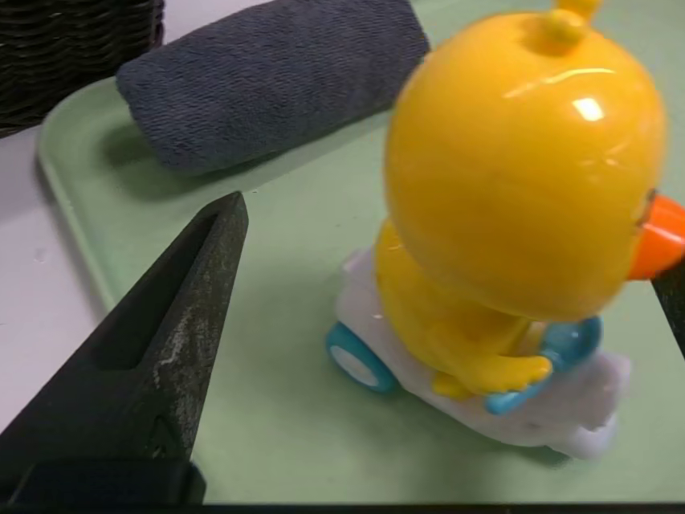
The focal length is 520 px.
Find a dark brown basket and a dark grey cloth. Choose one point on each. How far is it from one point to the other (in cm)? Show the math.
Dark brown basket: at (22, 13), depth ~ 17.4 cm
Dark grey cloth: at (299, 65), depth ~ 19.3 cm
Difference across the image ~ 9.2 cm
Depth difference = 19.3 - 17.4 = 1.9 cm
Straight-line distance = sqrt(difference across the image**2 + depth difference**2) = sqrt(9.2**2 + 1.9**2) = 9.4 cm
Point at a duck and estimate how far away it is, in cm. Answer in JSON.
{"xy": [532, 222], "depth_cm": 8.1}
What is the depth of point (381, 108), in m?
0.233
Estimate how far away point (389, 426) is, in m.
0.156
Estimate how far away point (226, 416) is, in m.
0.154
